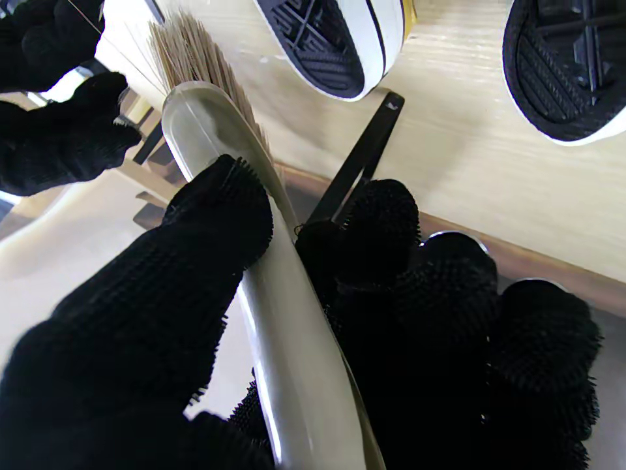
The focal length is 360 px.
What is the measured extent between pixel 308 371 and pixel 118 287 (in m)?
0.04

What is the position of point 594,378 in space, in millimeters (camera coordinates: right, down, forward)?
(259, 132, 305)

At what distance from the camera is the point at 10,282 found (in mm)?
672

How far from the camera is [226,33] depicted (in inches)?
14.33

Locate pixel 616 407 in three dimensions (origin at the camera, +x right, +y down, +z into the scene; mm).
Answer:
(269, 153, 291)

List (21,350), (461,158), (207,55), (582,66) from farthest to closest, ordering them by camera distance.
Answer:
1. (461,158)
2. (207,55)
3. (582,66)
4. (21,350)

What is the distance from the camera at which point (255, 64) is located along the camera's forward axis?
1.271ft

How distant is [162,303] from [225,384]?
1.500 feet

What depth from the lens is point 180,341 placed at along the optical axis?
0.07 meters

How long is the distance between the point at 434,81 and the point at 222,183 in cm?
21.2

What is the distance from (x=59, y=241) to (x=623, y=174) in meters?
0.82

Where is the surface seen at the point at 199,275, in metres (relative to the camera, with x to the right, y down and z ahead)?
(-0.022, 0.008, 0.070)

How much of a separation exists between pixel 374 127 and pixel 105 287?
24.3cm

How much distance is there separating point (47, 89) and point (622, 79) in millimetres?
244

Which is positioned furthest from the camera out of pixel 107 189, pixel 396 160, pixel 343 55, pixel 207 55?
pixel 107 189

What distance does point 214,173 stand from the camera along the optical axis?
0.295 ft

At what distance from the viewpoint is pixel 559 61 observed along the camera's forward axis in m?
0.12

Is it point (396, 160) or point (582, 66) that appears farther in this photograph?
point (396, 160)

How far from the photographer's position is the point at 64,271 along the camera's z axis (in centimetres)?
65.0

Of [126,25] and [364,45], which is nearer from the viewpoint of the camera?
[364,45]

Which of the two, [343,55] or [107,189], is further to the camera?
[107,189]

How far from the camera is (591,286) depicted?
331mm

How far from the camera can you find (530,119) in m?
0.14
